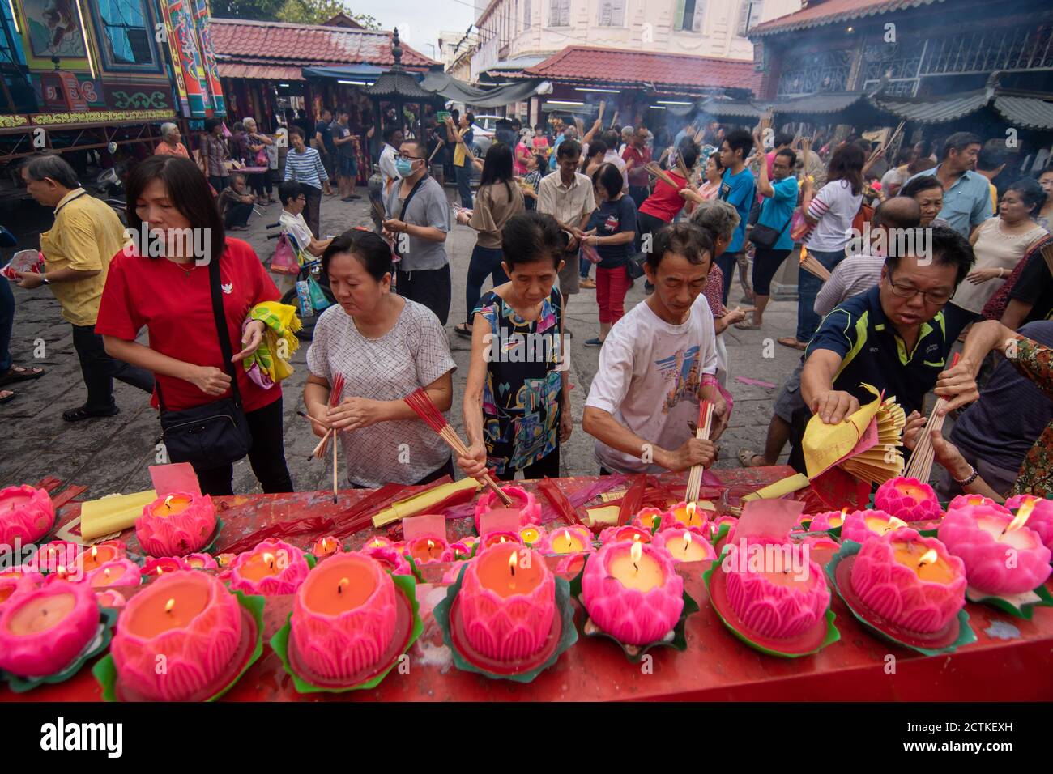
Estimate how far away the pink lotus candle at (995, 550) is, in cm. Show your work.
Edge pixels: (946, 549), (1049, 549)
Physical span ≈ 19.6 cm
Apparent span = 1049 - 946 = 103 px
Focal length ≈ 530 px
Distance from the camera = focal length * physical span / apparent span = 530 * 19.6 / 103 = 100.9 cm
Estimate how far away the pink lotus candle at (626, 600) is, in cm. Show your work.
Edge pixels: (634, 540), (634, 646)
Physical span ≈ 17.9 cm
Apparent span = 646 - 540 = 106 px
Distance from the camera = focal length * physical span / apparent span = 530 * 17.9 / 106 = 89.5 cm
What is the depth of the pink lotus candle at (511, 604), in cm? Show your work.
Edge pixels: (505, 543), (505, 665)
Physical span ≈ 19.4 cm
Apparent span = 665 - 543 = 122 px
Distance from the camera = focal length * physical span / apparent span = 530 * 19.4 / 122 = 84.3 cm
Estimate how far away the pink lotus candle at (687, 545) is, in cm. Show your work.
Edge pixels: (651, 542), (711, 545)
Physical span ≈ 15.4 cm
Apparent span = sqrt((711 - 651)^2 + (545 - 542)^2) = 60 px
Distance from the camera = focal length * physical span / apparent span = 530 * 15.4 / 60 = 136.0 cm
